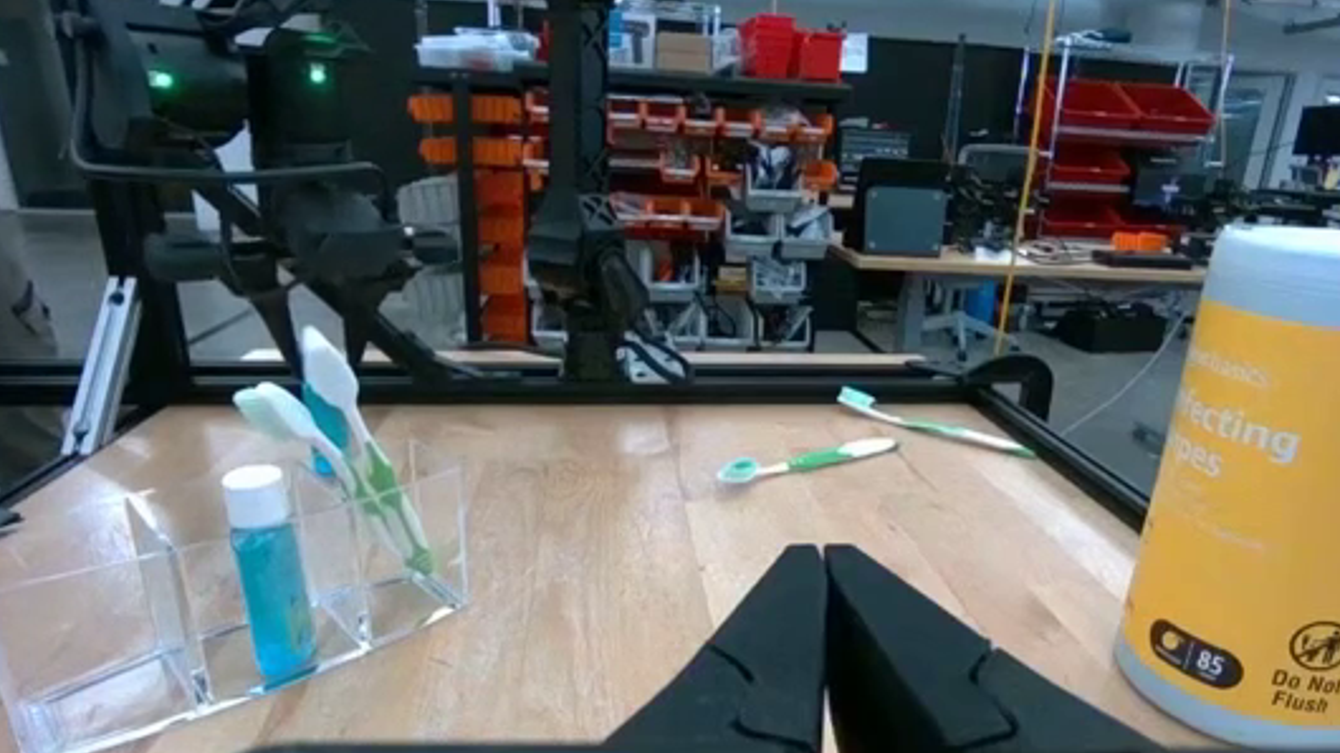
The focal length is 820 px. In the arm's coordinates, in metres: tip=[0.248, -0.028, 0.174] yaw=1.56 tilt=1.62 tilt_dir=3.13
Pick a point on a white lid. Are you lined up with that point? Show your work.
White lid: pixel (256, 483)
Going straight down, the gripper lands: below the picture
Offset right in the picture ≈ -0.203 m
Offset up in the picture ≈ 0.210 m
Picture right, in the arm's axes = (cos(yaw), sin(yaw)) = (cos(1.56), sin(1.56)) = (0.011, 1.000)
Picture up, in the arm's axes = (-sin(yaw), cos(yaw)) = (-1.000, 0.011)
Move = offset right × picture right + offset up × picture up = -0.203 × (0.011, 1.000) + 0.210 × (-1.000, 0.011) = (-0.212, -0.201) m
Goal = tip + move = (0.248, -0.028) + (-0.212, -0.201) = (0.036, -0.229) m
Distance to move = √((-0.212)² + (-0.201)²) = 0.292 m
Lined up (within 0.02 m)? 0.292 ≥ 0.02, so no
